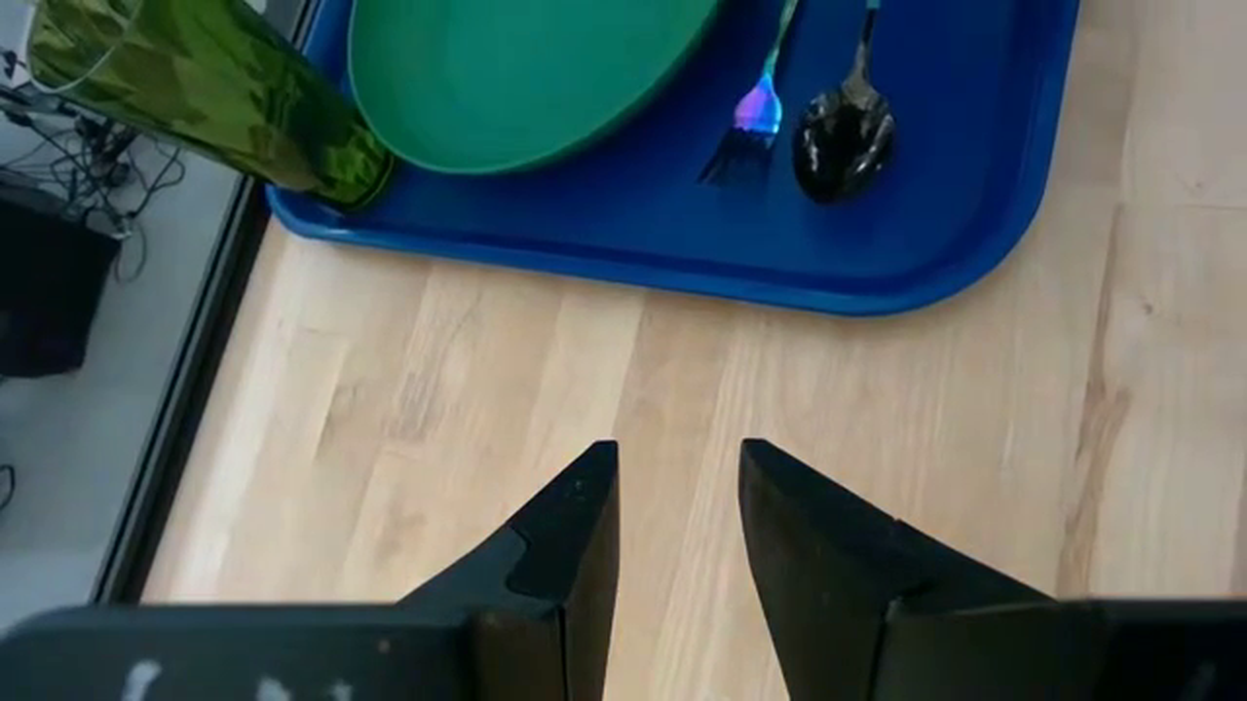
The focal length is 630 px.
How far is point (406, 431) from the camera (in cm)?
35.5
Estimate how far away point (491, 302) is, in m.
0.35
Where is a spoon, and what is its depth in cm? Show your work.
Pixel: (840, 135)
Endpoints: (827, 90), (894, 127)
Span in the image = √((894 - 827)² + (127 - 90)²) = 77 px
True span ≈ 3.2 cm
Distance = focal length × true span / span in the image = 630 × 3.2 / 77 = 26.2 cm
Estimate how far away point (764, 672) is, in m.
0.25
